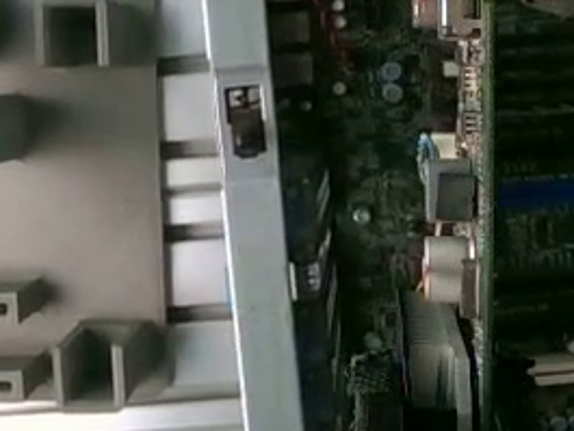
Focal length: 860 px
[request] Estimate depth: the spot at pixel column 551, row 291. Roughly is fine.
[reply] Approximately 39 centimetres
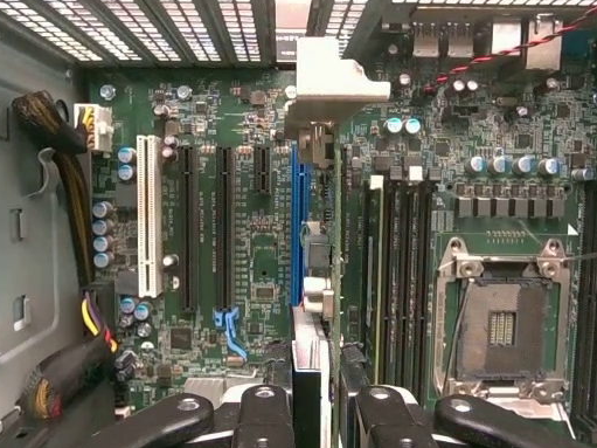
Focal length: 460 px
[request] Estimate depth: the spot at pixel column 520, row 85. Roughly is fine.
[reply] Approximately 26 centimetres
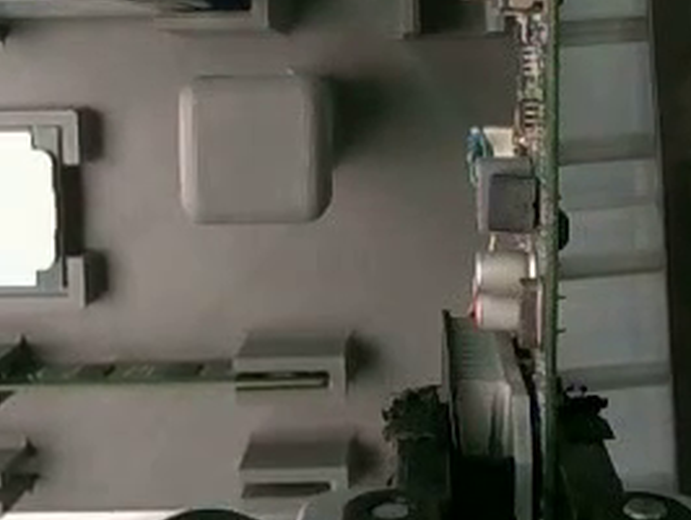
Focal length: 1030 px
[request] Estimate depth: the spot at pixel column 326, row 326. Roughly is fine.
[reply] Approximately 35 centimetres
